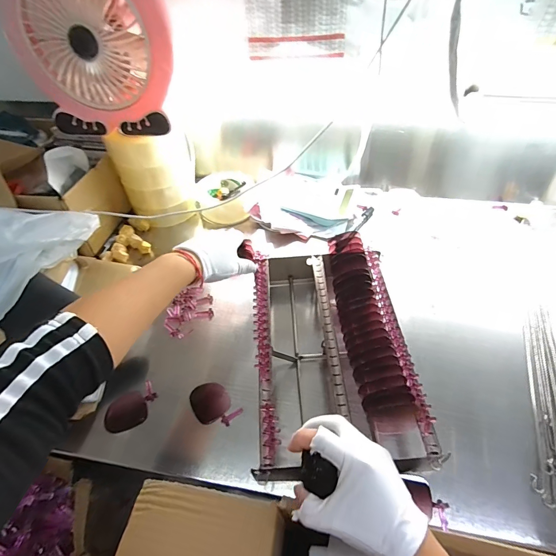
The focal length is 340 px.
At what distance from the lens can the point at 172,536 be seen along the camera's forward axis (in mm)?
342

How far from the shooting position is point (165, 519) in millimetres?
349

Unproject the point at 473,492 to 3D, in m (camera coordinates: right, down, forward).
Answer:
(0.217, 0.238, 0.379)

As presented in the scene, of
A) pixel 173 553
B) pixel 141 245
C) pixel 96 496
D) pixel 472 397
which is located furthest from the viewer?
pixel 141 245

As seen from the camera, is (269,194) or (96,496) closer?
(96,496)

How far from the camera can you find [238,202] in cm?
68.9

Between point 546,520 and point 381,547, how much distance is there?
0.737ft

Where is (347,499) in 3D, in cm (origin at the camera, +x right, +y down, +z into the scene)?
(5.8, 18.7, 28.9)

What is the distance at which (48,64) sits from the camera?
53.5 centimetres

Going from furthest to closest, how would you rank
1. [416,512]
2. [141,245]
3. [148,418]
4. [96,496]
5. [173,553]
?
[141,245] → [148,418] → [96,496] → [173,553] → [416,512]

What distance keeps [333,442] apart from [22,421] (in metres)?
0.239

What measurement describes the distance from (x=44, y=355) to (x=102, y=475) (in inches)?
14.36

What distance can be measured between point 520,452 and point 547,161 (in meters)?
0.570

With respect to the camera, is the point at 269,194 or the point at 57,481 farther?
the point at 269,194

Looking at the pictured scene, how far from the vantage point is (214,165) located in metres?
0.809

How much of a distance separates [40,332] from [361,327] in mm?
329

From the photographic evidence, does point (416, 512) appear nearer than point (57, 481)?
Yes

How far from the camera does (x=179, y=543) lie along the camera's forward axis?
34.0 cm

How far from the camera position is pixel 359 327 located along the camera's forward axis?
425mm

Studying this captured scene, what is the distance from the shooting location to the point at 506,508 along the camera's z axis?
1.219ft

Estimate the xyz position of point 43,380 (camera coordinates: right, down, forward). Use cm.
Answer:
(-16.7, 7.3, 24.3)

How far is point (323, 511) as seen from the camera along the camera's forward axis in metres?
0.288
